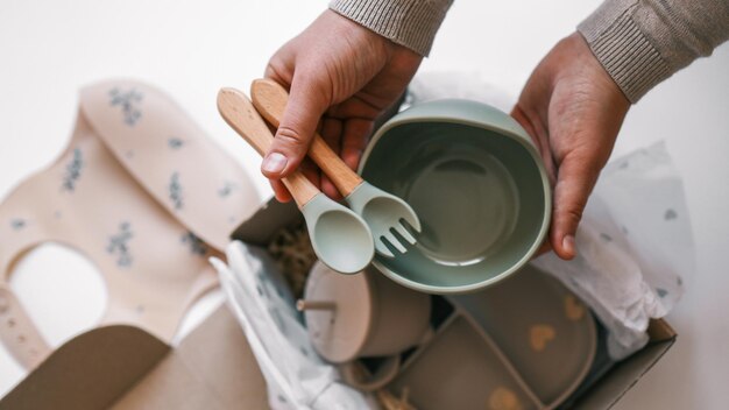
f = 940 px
the sage green silicone bowl - width: 124 millimetres
the wooden spoon handle at 260,138 maximum length: 80 millimetres
longest extent of the silicone fork: 128 millimetres
the sage green silicone bowl at 460,193 to the silicone fork at 346,179 dist: 112 millimetres
farther object (the sage green silicone bowl | the silicone fork): The sage green silicone bowl
